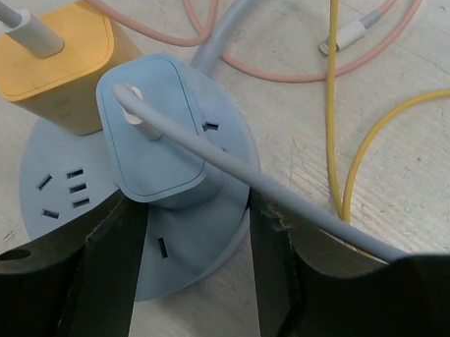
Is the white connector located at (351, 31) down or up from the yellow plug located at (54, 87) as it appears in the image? up
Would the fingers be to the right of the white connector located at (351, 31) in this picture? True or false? False
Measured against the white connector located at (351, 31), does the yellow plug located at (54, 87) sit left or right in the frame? left
